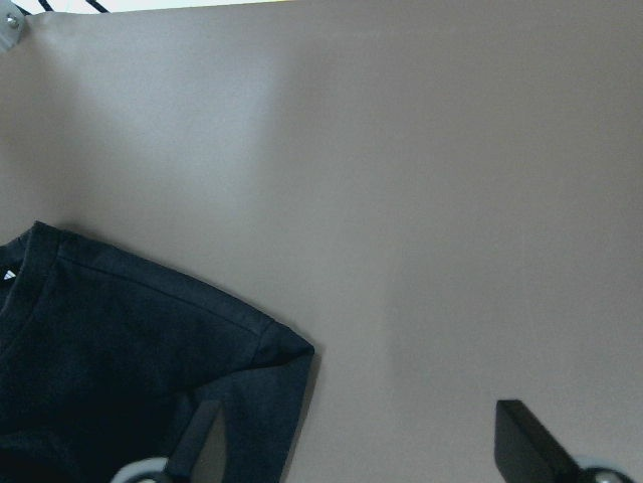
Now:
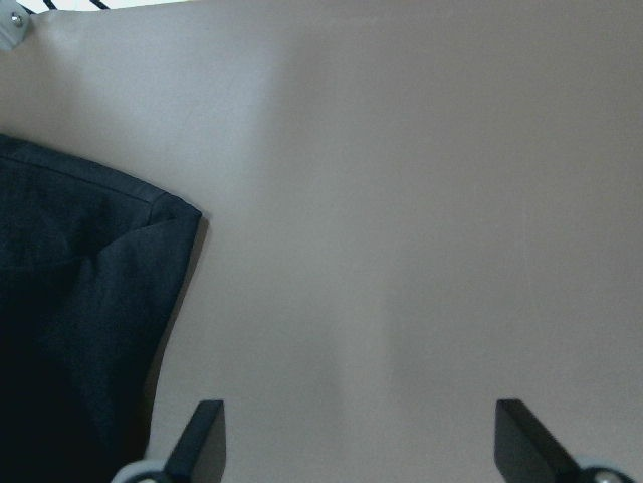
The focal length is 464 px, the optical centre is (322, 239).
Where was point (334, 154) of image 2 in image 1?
[336, 170]
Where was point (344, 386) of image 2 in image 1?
[345, 406]
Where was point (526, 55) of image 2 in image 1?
[529, 75]
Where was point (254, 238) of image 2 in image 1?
[256, 254]
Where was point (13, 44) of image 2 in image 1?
[8, 46]
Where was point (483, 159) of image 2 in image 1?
[485, 179]
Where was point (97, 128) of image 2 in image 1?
[96, 136]
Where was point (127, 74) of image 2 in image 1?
[126, 81]
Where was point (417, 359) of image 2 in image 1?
[418, 380]
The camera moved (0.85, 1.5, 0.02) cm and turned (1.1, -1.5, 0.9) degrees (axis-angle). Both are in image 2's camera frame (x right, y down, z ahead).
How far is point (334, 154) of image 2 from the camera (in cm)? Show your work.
In image 1: (336, 170)
Lens distortion: small
Corrected for the turn = (336, 170) rotated by (-1.1, 1.5, -0.9) degrees = (347, 179)
Parallax in y = 179 - 154 = 25 px
Pixels from centre = 179 - 239 = -60 px
Depth = (focal length * move down - pixels from centre * move ahead) / parallax = (464 * 1.5 - (-60) * 0.02) / 25 = (696 - (-1.2)) / 25 = 697.2 / 25 = 27.9 cm
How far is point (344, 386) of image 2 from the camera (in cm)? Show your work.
In image 1: (345, 406)
Lens distortion: small
Corrected for the turn = (345, 406) rotated by (-1.1, 1.5, -0.9) degrees = (360, 416)
Parallax in y = 416 - 386 = 30 px
Pixels from centre = 416 - 239 = 177 px
Depth = (focal length * move down - pixels from centre * move ahead) / parallax = (464 * 1.5 - 177 * 0.02) / 30 = (696 - 3.54) / 30 = 692.46 / 30 = 23.1 cm
